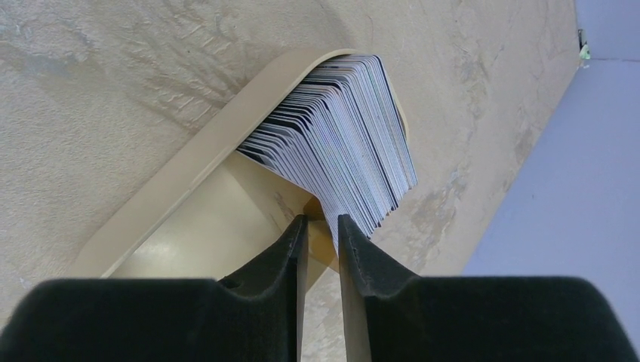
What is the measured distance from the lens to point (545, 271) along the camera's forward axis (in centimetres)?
40.7

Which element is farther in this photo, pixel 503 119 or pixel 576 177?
pixel 576 177

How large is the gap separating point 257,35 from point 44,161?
0.357ft

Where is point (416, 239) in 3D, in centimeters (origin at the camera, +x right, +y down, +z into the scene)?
(9.4, 5.5, 34.0)

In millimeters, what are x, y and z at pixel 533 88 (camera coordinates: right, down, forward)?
(247, -117, 388)

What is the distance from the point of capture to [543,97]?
416 millimetres

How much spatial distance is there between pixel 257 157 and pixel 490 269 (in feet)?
1.39

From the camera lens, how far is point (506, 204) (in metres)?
0.47

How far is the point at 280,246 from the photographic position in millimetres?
104

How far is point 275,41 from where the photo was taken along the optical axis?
0.563ft

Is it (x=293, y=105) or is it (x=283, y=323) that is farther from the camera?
(x=293, y=105)

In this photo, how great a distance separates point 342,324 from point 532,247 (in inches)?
11.27

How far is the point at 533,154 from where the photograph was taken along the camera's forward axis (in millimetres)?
472

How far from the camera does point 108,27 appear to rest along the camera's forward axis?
128mm

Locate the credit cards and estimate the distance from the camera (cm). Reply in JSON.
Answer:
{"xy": [340, 139], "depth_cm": 14.4}

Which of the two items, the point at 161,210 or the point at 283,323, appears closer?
the point at 283,323

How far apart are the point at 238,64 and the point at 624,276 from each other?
0.46 meters

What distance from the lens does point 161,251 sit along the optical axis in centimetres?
17.3
